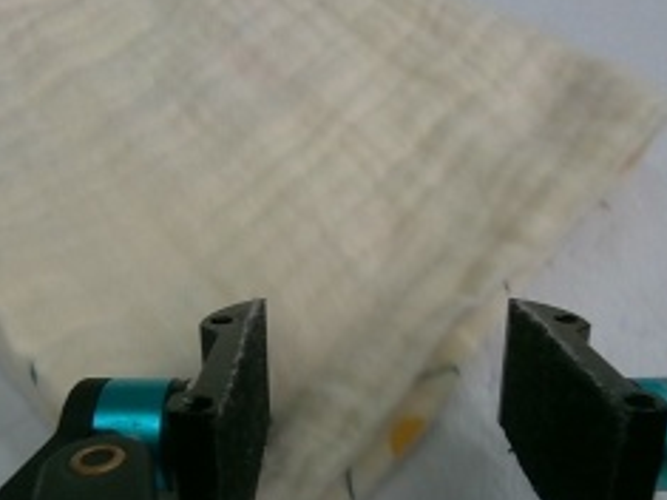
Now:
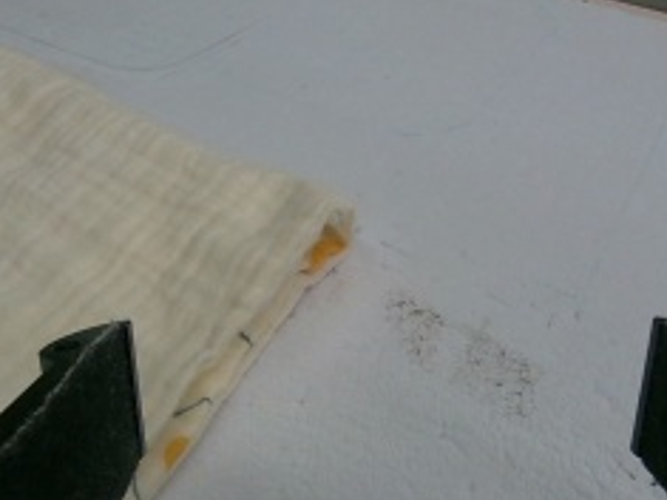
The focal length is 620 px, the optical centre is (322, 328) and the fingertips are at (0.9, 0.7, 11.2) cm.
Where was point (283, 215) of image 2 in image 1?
[571, 111]
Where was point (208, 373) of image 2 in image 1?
[462, 330]
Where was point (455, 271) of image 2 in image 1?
out of view
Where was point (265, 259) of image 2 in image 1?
[555, 177]
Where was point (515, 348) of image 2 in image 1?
out of view
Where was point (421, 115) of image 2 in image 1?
out of view
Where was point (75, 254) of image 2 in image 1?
[270, 110]
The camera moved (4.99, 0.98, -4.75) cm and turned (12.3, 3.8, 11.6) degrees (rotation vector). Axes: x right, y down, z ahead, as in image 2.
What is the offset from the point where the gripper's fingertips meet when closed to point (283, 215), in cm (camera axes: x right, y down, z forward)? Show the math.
In image 1: (571, 111)
Lens distortion: small
With the camera's turn undone = (571, 111) rotated by (-12.3, -3.8, -11.6) degrees = (481, 217)
Parallax in x = 481 - 283 = 198 px
Pixels from centre = 481 - 322 = 159 px
Depth = (focal length * move right - pixels from centre * move ahead) / parallax = (620 * 4.99 - 159 * (-4.75)) / 198 = (3093.8 - (-755.25)) / 198 = 3849.05 / 198 = 19.4 cm
Right of the camera = (x - centre x) * depth / focal length = (283 - 322) * 19.4 / 620 = -1.2 cm
Down from the camera = (y - centre y) * depth / focal length = (215 - 328) * 19.4 / 620 = -3.5 cm
From the fingertips = (right, down, depth) - fingertips = (-1.2, -3.5, 19.4) - (0.9, 0.7, 11.2) = (-2.1, -4.2, 8.2) cm
Would the fingertips close on that exact spot? no
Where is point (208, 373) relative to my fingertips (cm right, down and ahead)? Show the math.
In image 1: (462, 330)
Lens distortion: small
With the camera's turn undone = (462, 330) rotated by (-12.3, -3.8, -11.6) degrees = (433, 439)
Parallax in x = 433 - 208 = 225 px
Pixels from centre = 433 - 322 = 111 px
Depth = (focal length * move right - pixels from centre * move ahead) / parallax = (620 * 4.99 - 111 * (-4.75)) / 225 = (3093.8 - (-527.25)) / 225 = 3621.05 / 225 = 16.1 cm
Right of the camera = (x - centre x) * depth / focal length = (208 - 322) * 16.1 / 620 = -3.0 cm
Down from the camera = (y - centre y) * depth / focal length = (373 - 328) * 16.1 / 620 = 1.2 cm
From the fingertips = (right, down, depth) - fingertips = (-3.0, 1.2, 16.1) - (0.9, 0.7, 11.2) = (-3.9, 0.5, 4.9) cm
Would the fingertips close on that exact spot? no
